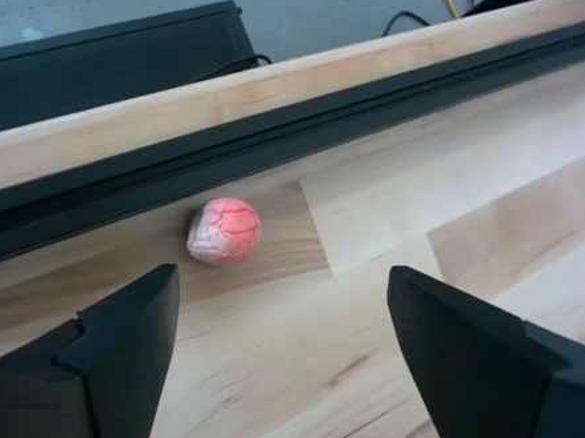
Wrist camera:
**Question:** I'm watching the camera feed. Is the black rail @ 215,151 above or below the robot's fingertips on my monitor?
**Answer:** The black rail @ 215,151 appears above the robot's fingertips in the picture.

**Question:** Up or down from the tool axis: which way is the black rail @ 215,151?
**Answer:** It's up in the gripper's frame.

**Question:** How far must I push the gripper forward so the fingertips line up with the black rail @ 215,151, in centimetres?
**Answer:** 5.8 cm more.

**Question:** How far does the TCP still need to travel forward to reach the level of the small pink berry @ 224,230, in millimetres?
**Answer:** About 43 mm, forward only.

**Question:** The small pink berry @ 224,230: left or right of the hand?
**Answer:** Left, that's it.

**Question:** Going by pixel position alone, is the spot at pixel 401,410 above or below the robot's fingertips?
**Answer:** The spot at pixel 401,410 appears below the robot's fingertips in the picture.

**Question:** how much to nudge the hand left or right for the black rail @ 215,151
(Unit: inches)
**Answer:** About 0.9 in to the left.

